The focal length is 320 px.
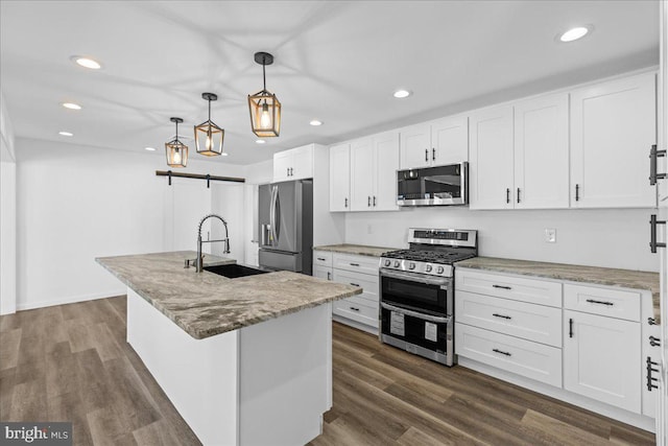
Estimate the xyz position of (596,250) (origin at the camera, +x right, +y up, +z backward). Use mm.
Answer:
(2177, -225, -2617)

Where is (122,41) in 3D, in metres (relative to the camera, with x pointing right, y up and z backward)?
(-1.33, 1.14, -1.98)

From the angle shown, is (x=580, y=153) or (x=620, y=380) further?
(x=580, y=153)

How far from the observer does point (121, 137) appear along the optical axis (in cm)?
433

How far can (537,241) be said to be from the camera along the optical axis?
115 inches

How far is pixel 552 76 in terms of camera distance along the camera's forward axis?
2.44 metres

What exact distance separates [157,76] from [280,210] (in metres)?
2.20

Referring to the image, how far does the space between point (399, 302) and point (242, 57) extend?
252 cm

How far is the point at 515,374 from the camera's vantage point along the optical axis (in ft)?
8.35

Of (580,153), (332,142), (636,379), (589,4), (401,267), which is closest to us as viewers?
(589,4)

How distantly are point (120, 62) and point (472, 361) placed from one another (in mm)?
3672

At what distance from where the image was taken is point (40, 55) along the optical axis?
215cm

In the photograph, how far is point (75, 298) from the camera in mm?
4797

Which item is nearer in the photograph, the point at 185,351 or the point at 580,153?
the point at 185,351

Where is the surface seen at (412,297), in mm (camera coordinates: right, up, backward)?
(764, -718, -3059)

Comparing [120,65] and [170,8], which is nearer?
[170,8]

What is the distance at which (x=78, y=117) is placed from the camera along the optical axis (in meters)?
3.49

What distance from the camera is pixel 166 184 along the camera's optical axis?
5.59 metres

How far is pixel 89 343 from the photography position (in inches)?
130

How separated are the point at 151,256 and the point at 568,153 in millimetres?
3879

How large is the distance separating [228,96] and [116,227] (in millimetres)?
3604

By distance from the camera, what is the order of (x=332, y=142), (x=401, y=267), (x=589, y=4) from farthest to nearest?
1. (x=332, y=142)
2. (x=401, y=267)
3. (x=589, y=4)

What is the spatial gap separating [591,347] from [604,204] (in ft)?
3.41
